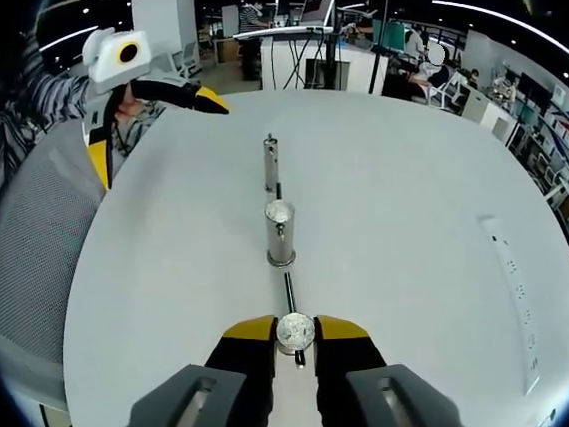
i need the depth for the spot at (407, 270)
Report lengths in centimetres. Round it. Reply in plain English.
Its depth is about 18 cm.
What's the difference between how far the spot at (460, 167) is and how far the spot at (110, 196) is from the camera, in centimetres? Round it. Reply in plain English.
The spot at (460, 167) sits 5 cm further back.
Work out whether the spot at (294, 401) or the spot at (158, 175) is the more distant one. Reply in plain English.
The spot at (158, 175).
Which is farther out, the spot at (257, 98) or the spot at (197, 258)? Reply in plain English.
The more distant is the spot at (257, 98).
